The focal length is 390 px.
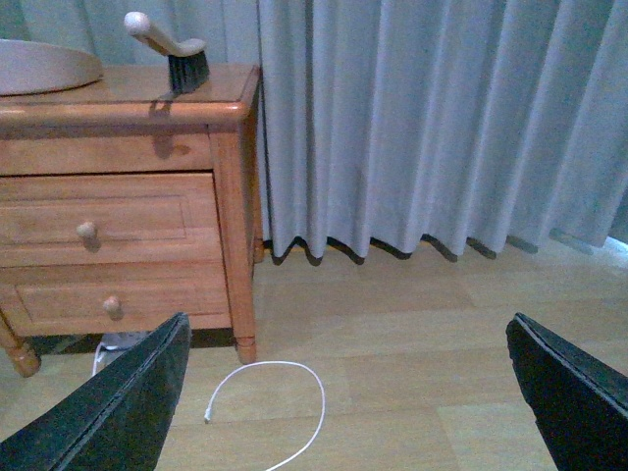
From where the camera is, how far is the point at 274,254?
100.2 cm

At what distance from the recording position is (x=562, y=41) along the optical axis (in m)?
0.759

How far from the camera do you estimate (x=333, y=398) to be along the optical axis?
0.715 m

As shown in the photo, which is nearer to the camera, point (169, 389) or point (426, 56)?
point (169, 389)

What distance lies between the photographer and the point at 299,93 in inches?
32.08

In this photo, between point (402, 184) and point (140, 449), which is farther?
point (402, 184)

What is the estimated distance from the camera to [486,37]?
77.2 cm

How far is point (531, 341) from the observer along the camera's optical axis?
0.088 metres

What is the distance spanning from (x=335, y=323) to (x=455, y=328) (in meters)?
0.275

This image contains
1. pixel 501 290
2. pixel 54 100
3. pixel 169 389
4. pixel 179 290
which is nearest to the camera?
pixel 169 389

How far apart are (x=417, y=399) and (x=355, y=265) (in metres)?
0.437

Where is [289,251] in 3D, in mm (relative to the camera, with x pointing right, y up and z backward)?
(-71, -33, -1138)

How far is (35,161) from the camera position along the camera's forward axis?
0.515m

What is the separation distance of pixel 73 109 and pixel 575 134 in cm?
94.6

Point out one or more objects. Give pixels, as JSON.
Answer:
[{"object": "white cable", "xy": [323, 394]}]

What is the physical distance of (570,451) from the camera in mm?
79

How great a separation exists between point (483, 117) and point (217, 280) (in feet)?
2.097

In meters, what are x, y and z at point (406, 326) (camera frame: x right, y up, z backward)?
(0.210, -0.196, -0.890)
